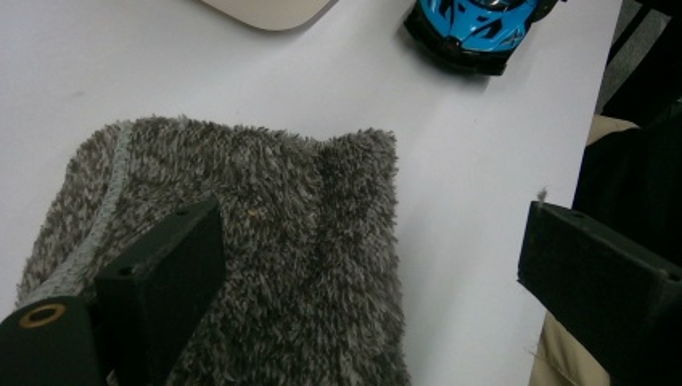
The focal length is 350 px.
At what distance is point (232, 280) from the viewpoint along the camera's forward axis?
11.9 cm

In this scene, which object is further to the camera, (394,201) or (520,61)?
(520,61)

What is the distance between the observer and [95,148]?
5.79 inches

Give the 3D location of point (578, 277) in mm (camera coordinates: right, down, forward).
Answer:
(53, 19, 78)

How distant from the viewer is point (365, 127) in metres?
0.194

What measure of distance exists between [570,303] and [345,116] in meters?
0.144

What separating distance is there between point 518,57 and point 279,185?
0.195 meters

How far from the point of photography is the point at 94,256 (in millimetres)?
120

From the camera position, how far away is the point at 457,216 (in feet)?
0.589

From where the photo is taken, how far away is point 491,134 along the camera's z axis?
8.06 inches

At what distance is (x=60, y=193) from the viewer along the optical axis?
0.138m

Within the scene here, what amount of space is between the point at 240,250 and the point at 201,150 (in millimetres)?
44

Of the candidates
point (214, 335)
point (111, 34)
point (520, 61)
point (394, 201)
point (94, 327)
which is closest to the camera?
point (94, 327)

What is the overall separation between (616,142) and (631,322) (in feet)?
1.143

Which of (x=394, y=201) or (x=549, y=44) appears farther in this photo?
(x=549, y=44)

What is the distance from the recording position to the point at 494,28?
19.8 centimetres

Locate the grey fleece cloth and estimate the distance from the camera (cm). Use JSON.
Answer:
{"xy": [266, 242], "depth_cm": 13.3}

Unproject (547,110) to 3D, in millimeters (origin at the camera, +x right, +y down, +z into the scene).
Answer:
(130, -52, 219)
